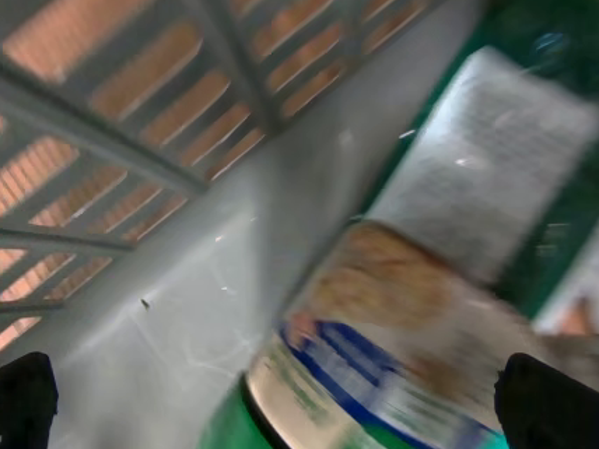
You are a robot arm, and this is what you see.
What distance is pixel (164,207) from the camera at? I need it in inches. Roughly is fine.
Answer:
6 inches.
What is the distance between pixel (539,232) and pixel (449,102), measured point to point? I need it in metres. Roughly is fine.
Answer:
roughly 0.06 metres
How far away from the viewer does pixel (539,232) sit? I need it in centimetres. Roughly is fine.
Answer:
Around 17 centimetres.
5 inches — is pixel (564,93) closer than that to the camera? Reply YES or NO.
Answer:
NO
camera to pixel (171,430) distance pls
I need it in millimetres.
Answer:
Its depth is about 181 millimetres.
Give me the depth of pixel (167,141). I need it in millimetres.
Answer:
Depth: 119 millimetres.
